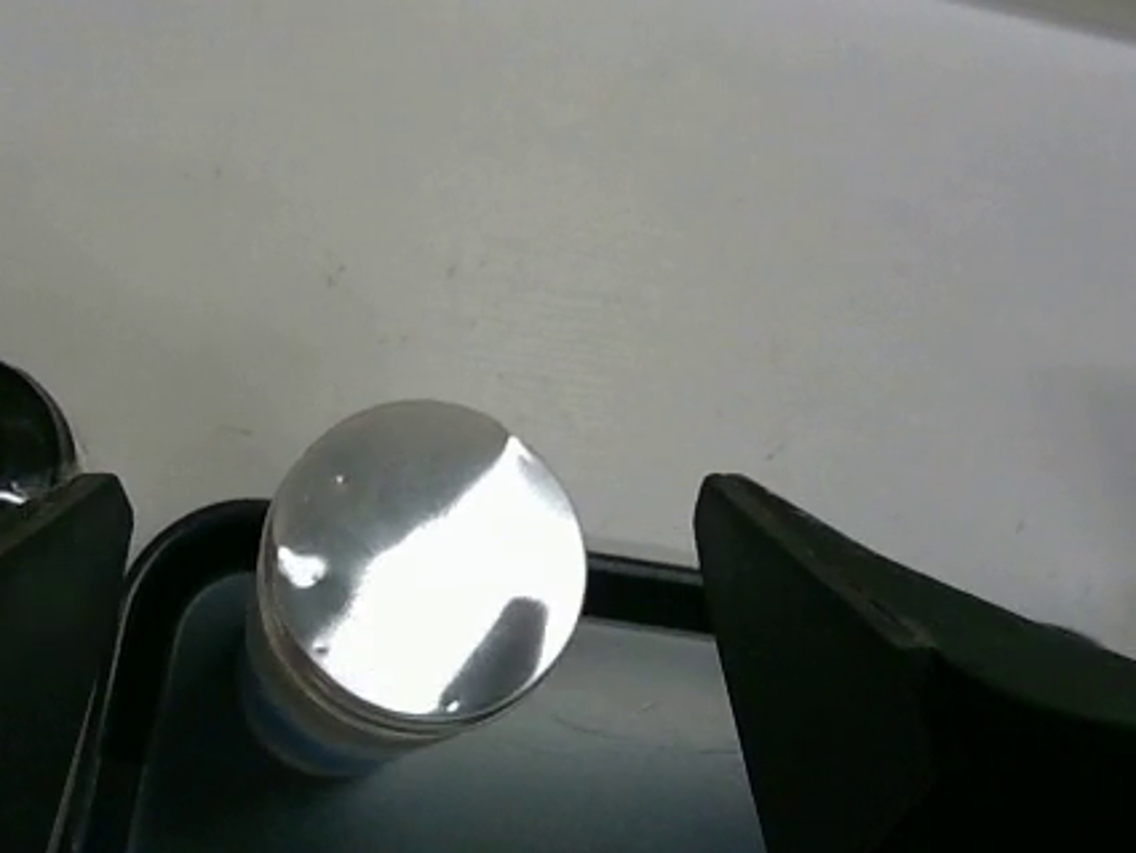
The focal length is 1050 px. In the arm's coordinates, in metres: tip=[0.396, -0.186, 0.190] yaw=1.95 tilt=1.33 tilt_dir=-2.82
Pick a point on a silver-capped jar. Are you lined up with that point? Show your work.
Silver-capped jar: at (420, 557)
Going straight down, the gripper lands at: (367, 564)
Error right in the picture ≈ 0.009 m
Error up in the picture ≈ 0.002 m
Picture right, in the arm's axes = (cos(yaw), sin(yaw)) = (cos(1.95), sin(1.95)) = (-0.370, 0.929)
Picture up, in the arm's axes = (-sin(yaw), cos(yaw)) = (-0.929, -0.370)
Move = error right × picture right + error up × picture up = 0.009 × (-0.370, 0.929) + 0.002 × (-0.929, -0.370) = (-0.005, 0.008) m
New position = tip + move = (0.396, -0.186) + (-0.005, 0.008) = (0.391, -0.178) m
Distance to move = √((-0.005)² + 0.008²) = 0.009 m
Lined up (within 0.02 m)? 0.009 < 0.02, so yes
